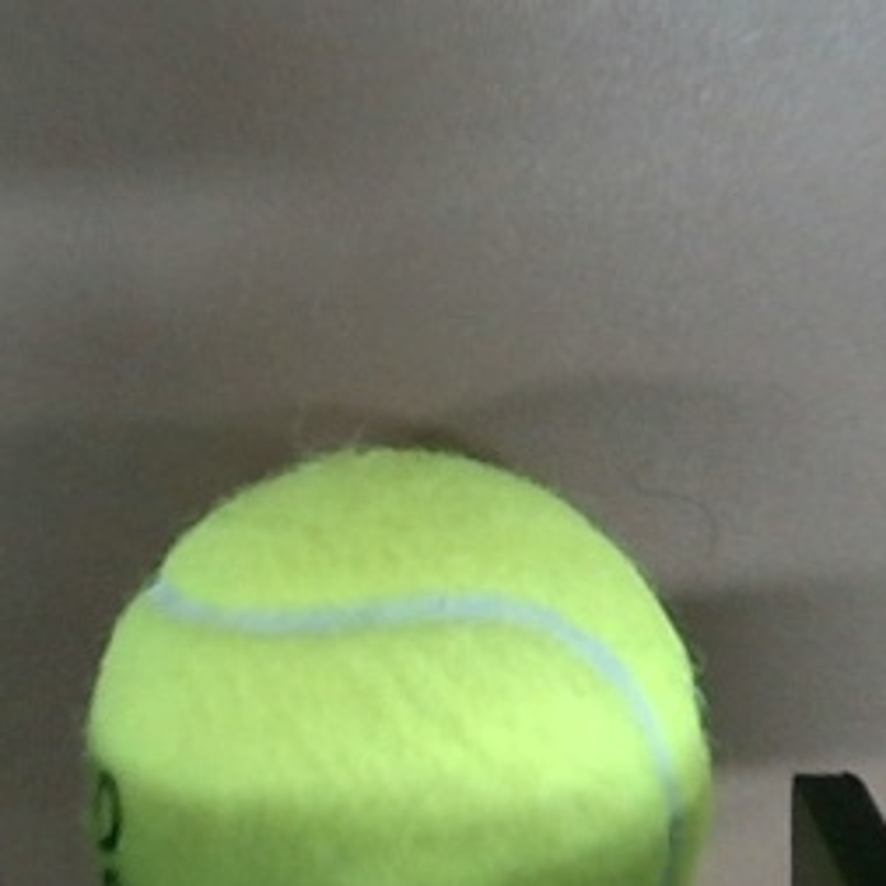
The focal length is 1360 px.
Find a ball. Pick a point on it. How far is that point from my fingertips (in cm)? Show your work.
Where the fingertips would meet: at (395, 807), depth ≈ 16.4 cm
Ball: at (400, 754), depth ≈ 12.2 cm
Forward = object depth - fingertip depth = 12.2 - 16.4 = -4.2 cm
Right of the fingertips ≈ 0.3 cm
Down from the fingertips ≈ -2.0 cm
Straight-line distance = sqrt(forward^2 + right^2 + down^2) = sqrt((-4.2)^2 + 0.3^2 + (-2.0)^2) = 4.7 cm
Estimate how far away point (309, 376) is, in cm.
17.0
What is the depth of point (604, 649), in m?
0.134
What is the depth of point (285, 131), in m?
0.162
